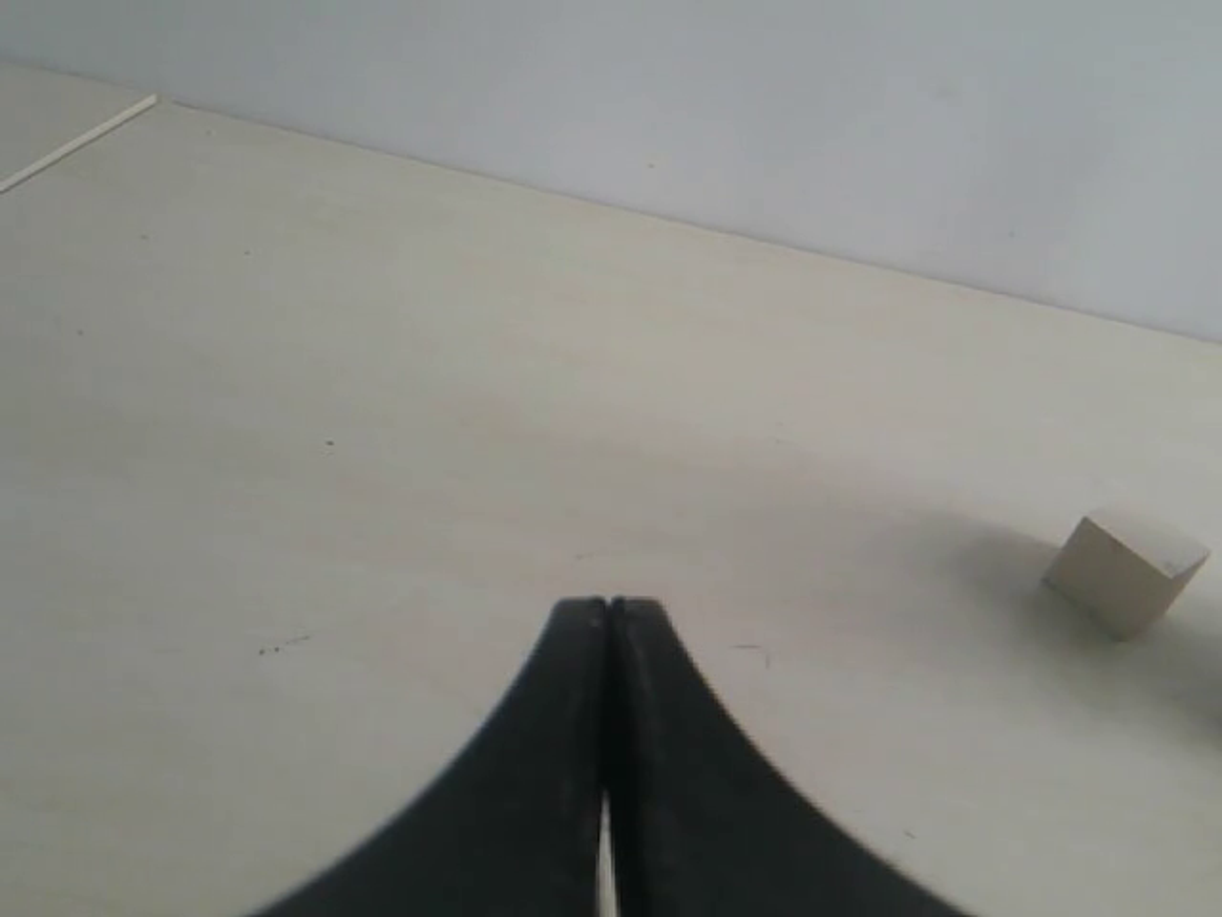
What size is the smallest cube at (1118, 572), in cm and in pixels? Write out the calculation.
Physical span ≈ 4.7 cm
Edge pixels: (1088, 613), (1155, 524)
Apparent span = √((1155 - 1088)² + (613 - 524)²) = 111 px
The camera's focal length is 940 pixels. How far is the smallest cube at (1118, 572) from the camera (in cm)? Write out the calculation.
Distance from the camera = focal length × physical span / apparent span = 940 × 4.7 / 111 = 39.8 cm
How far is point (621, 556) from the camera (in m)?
0.390
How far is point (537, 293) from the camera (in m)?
0.555
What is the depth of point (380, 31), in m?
0.632
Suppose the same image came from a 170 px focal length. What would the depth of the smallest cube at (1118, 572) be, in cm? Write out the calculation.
Distance from the camera = focal length × physical span / apparent span = 170 × 4.7 / 111 = 7.2 cm
